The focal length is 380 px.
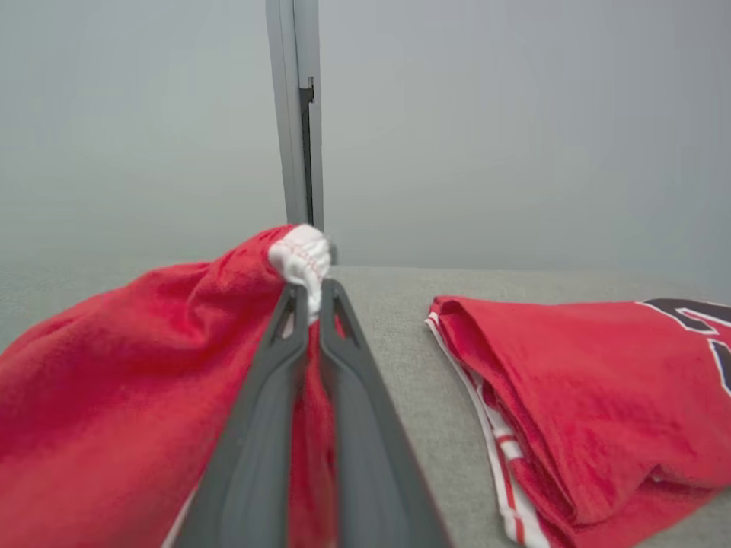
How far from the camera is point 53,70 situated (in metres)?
0.495

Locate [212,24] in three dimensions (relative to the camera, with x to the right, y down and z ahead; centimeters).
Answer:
(-20.4, -33.5, 46.8)

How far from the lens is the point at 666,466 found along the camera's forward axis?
0.584 ft

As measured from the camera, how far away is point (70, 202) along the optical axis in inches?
24.33

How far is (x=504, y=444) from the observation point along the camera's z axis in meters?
0.198

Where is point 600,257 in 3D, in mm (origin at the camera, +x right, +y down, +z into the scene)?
(380, -27, 652)

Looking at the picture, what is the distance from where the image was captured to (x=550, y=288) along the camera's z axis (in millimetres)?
361

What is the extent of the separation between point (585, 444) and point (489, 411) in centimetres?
4.7

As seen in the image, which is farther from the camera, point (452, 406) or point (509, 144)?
point (509, 144)

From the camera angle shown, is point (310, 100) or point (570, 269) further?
point (570, 269)

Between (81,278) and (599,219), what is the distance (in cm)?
70.5

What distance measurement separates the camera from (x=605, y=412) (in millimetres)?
199

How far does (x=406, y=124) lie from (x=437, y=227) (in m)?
0.174

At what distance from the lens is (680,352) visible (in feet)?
0.743

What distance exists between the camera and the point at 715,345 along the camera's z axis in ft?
0.792

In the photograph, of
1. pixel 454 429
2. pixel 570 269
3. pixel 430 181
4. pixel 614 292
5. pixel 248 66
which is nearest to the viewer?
pixel 454 429

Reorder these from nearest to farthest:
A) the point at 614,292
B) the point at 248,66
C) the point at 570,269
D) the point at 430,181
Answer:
1. the point at 614,292
2. the point at 248,66
3. the point at 430,181
4. the point at 570,269

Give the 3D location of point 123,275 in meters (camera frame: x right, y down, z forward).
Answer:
(-0.241, 0.001, 0.343)

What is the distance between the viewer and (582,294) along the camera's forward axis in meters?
0.352

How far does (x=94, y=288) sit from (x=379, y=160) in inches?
16.35

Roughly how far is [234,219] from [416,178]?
0.314 metres

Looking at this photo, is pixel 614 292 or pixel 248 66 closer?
pixel 614 292

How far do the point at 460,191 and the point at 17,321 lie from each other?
56.7cm
